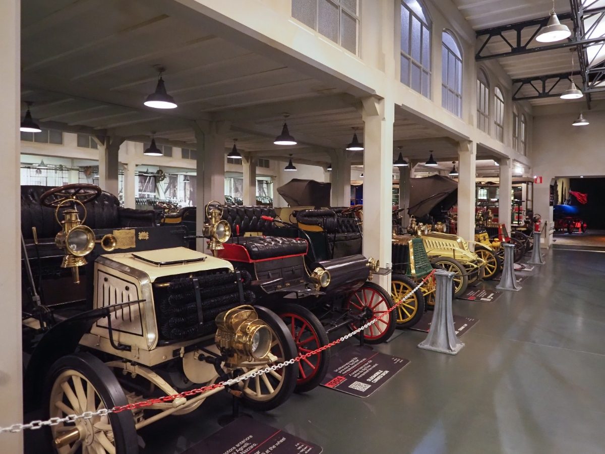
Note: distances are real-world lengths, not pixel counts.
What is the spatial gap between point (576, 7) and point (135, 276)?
800 centimetres

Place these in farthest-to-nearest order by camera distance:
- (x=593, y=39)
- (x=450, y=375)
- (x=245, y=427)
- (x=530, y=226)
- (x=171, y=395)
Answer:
1. (x=530, y=226)
2. (x=593, y=39)
3. (x=450, y=375)
4. (x=245, y=427)
5. (x=171, y=395)

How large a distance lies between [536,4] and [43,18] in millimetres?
7773

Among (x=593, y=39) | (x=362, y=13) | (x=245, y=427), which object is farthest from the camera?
(x=593, y=39)

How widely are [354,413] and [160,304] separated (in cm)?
174

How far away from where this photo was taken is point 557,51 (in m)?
10.1

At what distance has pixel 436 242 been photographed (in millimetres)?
7242

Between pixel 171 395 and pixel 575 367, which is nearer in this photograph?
pixel 171 395

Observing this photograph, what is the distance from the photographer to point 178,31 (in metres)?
4.30

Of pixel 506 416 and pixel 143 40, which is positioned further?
pixel 143 40

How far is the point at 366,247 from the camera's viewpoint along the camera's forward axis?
17.2ft

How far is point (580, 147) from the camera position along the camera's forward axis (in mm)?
15891

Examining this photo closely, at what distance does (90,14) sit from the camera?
3.99 metres

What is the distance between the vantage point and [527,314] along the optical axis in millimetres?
6223

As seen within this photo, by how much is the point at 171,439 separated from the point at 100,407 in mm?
775

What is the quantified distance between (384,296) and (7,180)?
12.1 feet

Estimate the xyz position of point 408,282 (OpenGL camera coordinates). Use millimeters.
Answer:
(1332, -699, -5285)

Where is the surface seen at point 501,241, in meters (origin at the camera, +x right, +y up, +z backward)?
(4.75, -0.34, -10.04)

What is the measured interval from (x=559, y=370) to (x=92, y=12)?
5643mm

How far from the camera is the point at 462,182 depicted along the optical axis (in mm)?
8750

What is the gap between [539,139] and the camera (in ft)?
54.4

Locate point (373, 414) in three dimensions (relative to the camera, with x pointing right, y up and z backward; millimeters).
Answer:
(536, -1422, -3189)
